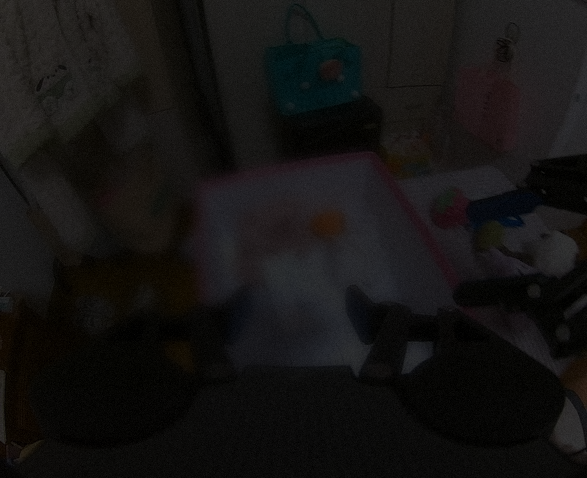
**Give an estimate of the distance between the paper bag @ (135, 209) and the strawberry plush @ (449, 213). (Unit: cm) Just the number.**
91.4

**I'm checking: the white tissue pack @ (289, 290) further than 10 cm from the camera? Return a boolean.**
True

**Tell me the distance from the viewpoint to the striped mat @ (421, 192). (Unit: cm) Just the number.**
41.9

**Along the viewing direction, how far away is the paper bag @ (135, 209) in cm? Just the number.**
83.2

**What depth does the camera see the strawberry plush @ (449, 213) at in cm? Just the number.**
35.1

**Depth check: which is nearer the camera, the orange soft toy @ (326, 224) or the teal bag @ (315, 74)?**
orange soft toy

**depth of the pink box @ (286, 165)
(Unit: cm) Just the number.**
29.6

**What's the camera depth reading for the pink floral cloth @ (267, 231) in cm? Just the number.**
30.4

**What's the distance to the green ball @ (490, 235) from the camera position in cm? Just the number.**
32.1

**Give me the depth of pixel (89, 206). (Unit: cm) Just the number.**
79.5

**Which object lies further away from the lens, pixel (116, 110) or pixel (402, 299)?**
pixel (116, 110)

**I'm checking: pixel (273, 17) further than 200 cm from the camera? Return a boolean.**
False

